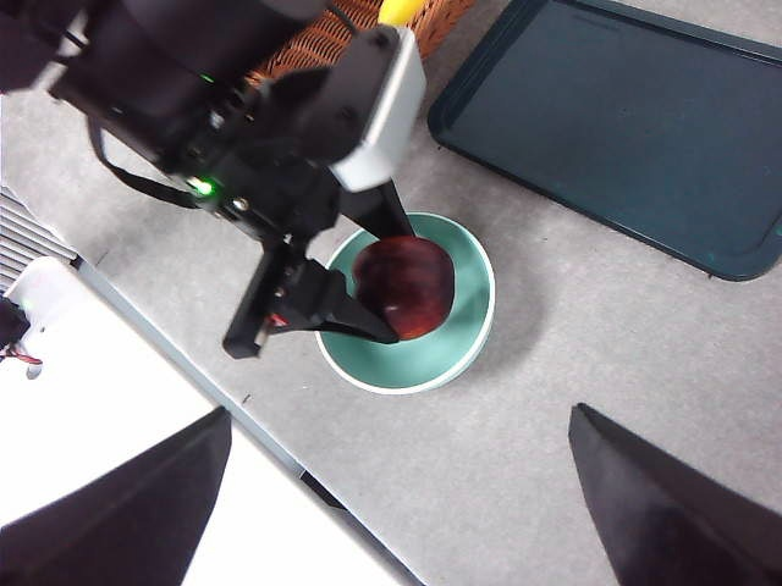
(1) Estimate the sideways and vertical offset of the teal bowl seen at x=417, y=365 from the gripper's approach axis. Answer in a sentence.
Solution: The sideways and vertical offset from the gripper's axis to the teal bowl seen at x=417, y=365 is 1.0 centimetres to the right and 10.1 centimetres down.
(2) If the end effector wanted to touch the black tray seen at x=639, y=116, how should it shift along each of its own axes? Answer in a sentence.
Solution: Measured from the fingertips in the gripper's frame, the black tray seen at x=639, y=116 lies 16.8 centimetres to the right, 4.6 centimetres up and 30.5 centimetres forward.
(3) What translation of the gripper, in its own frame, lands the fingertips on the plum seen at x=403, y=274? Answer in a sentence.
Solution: Measured from the fingertips in gripper coordinates, the plum seen at x=403, y=274 lies 0.1 centimetres to the right, 2.3 centimetres down and 16.7 centimetres forward.
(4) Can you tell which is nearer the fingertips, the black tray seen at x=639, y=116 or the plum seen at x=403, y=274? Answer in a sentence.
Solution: Among the black tray seen at x=639, y=116 and the plum seen at x=403, y=274, the end effector's fingertips are closer to the plum.
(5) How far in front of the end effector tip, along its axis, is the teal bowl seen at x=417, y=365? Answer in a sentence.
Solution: Only counting the approach direction, the teal bowl seen at x=417, y=365 is forward of the fingertip plane by 20.9 centimetres.
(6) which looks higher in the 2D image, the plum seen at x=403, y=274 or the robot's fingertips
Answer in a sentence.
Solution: The plum seen at x=403, y=274 is higher in the 2D image.
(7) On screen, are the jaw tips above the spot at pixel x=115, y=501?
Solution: Yes.
